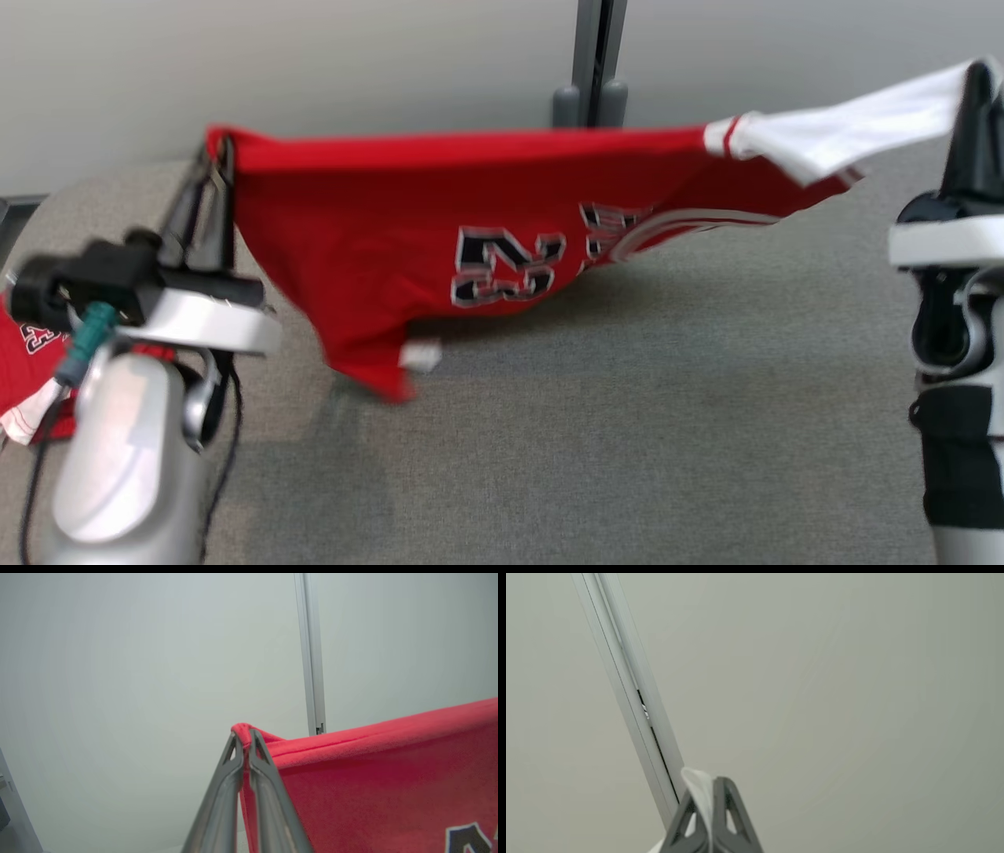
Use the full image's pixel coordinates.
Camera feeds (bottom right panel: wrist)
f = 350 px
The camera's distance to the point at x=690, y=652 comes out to 61.4 cm.
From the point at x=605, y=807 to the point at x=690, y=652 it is 31.2 cm.
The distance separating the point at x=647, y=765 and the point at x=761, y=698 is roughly 23.1 cm.
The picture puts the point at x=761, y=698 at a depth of 62.0 cm.
